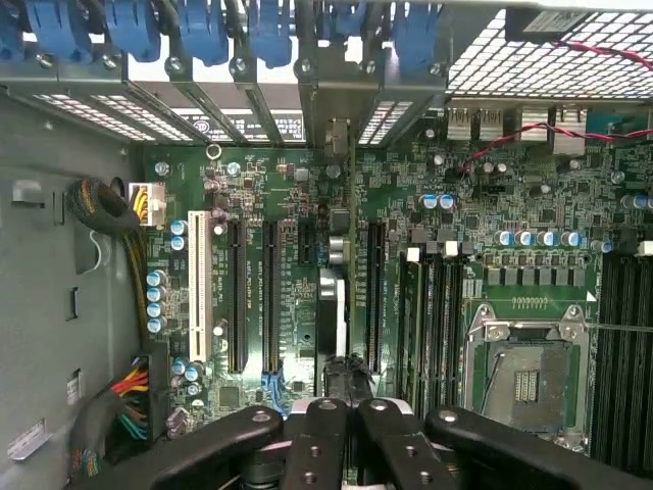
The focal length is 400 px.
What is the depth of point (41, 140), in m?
0.157
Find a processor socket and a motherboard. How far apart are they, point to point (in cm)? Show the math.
Processor socket: pixel (525, 373), depth ≈ 24.3 cm
Motherboard: pixel (296, 326), depth ≈ 24.0 cm
Difference in the image plane ≈ 14.3 cm
Depth difference = 24.3 - 24.0 = 0.3 cm
Distance = sqrt(difference in the image plane^2 + depth difference^2) = sqrt(14.3^2 + 0.3^2) = 14.3 cm
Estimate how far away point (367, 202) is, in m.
0.237
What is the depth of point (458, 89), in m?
0.189
